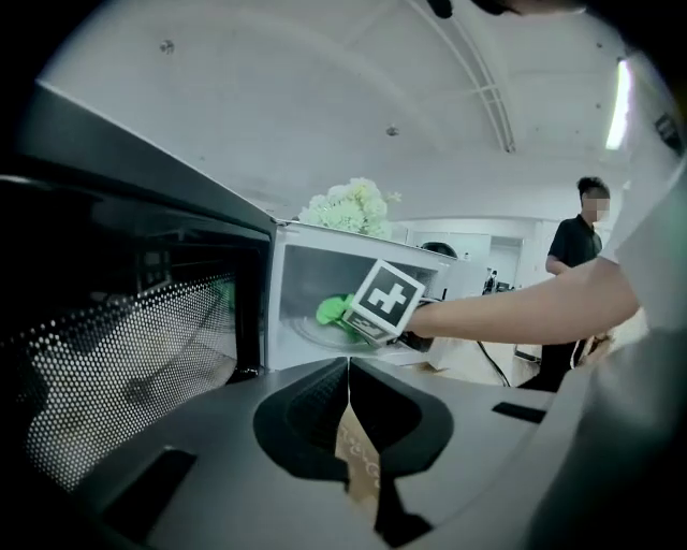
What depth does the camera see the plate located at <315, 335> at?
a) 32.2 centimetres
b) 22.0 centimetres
a
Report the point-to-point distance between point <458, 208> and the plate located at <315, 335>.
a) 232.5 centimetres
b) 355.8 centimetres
b
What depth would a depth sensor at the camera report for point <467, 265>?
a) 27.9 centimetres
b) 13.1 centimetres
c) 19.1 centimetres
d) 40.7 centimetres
a
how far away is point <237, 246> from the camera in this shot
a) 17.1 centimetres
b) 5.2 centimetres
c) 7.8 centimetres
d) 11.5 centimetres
d
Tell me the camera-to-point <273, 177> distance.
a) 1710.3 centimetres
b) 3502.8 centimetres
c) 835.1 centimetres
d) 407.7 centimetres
d
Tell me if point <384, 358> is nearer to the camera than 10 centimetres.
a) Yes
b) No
b
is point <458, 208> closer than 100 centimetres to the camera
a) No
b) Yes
a
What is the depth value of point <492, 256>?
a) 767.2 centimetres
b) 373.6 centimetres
b
